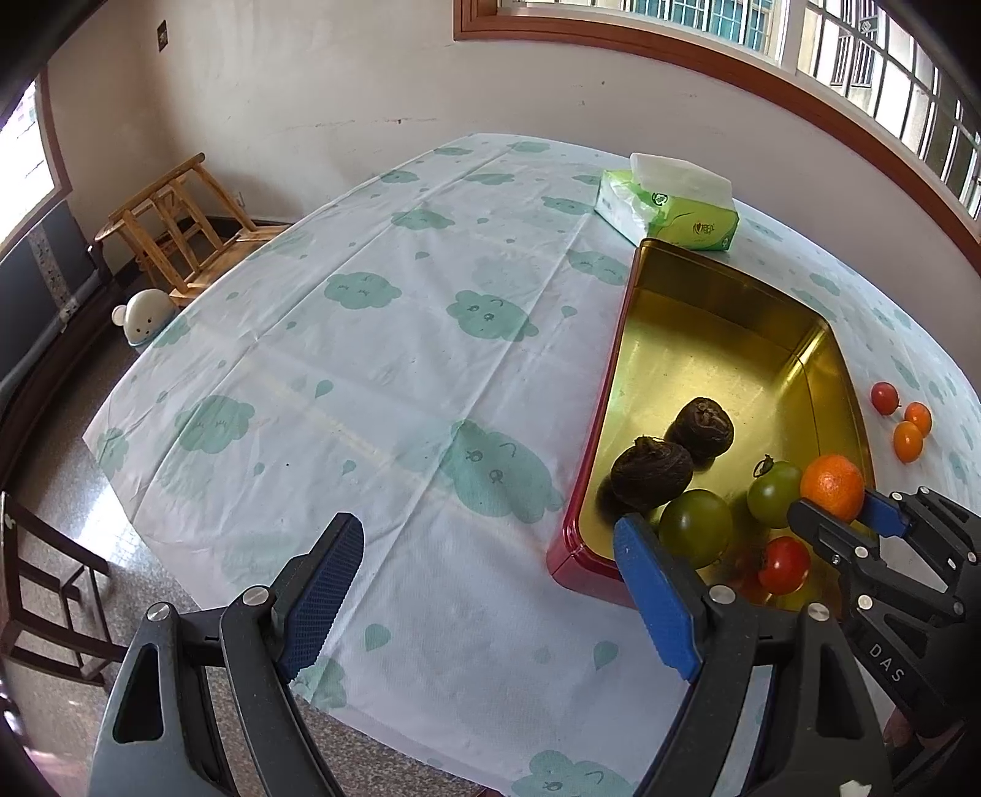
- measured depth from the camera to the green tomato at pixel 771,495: 0.151 m.
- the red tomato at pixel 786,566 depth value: 0.130 m.
